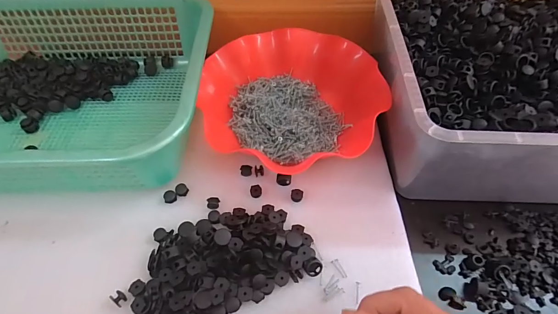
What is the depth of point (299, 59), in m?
0.372
